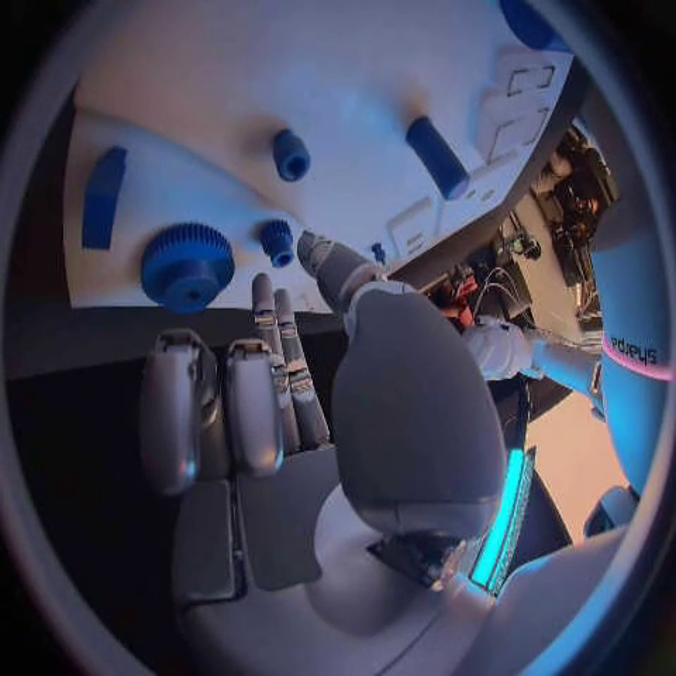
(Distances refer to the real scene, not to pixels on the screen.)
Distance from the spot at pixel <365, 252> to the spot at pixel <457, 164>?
around 150 millimetres
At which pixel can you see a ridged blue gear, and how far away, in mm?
<186, 262>, 88 millimetres
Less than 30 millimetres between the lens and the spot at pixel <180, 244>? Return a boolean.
false
